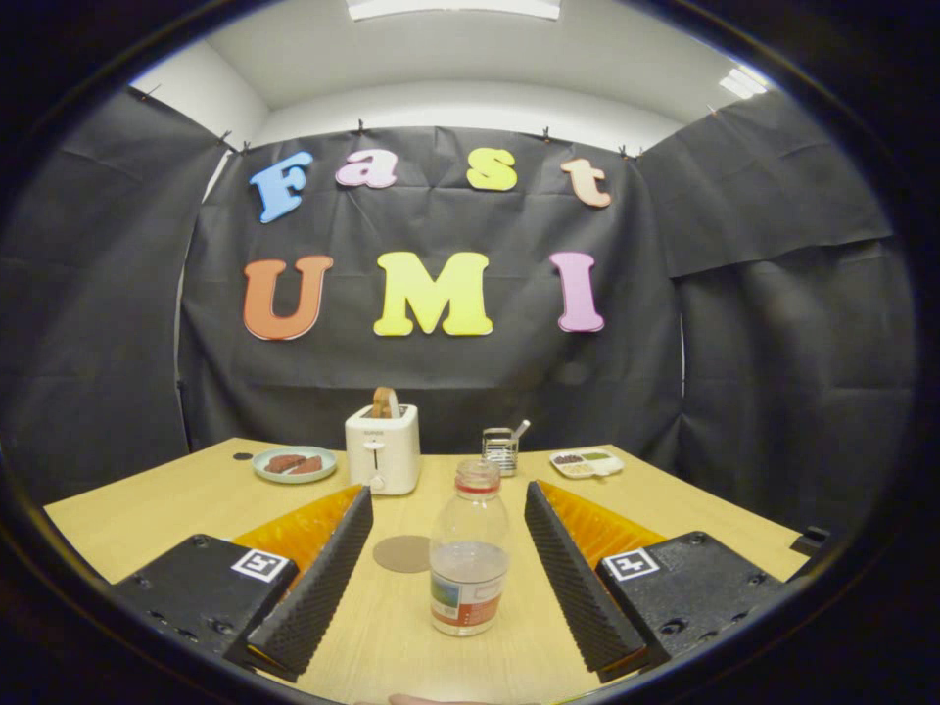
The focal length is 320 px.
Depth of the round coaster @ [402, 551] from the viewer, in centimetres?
36.8 centimetres

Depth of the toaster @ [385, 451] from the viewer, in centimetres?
52.4 centimetres

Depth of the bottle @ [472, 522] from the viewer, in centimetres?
18.5 centimetres

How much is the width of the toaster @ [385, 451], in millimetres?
130 millimetres

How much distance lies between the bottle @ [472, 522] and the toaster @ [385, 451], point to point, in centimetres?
36.5 centimetres

